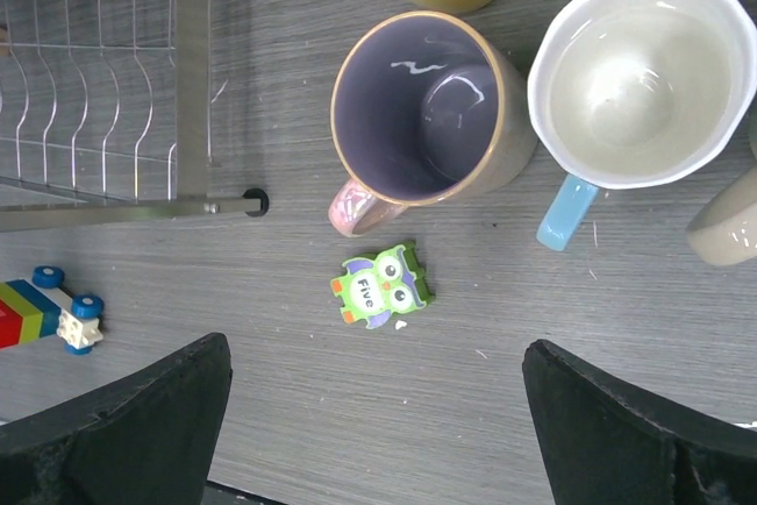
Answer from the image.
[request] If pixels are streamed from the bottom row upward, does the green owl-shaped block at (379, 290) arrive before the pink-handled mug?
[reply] Yes
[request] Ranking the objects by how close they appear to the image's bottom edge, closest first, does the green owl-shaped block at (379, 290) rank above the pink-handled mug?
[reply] Yes
